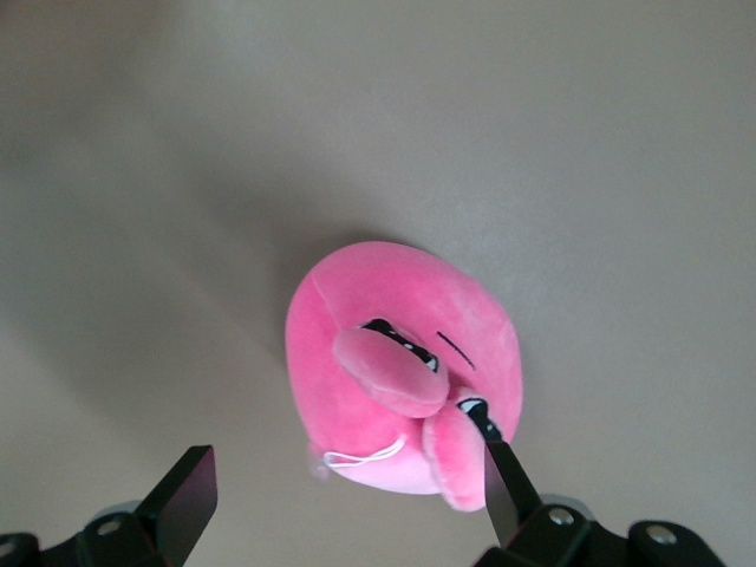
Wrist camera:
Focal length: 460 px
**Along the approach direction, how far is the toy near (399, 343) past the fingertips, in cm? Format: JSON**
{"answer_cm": 7.0}

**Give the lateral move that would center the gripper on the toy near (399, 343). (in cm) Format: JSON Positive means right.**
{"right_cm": 2.1}

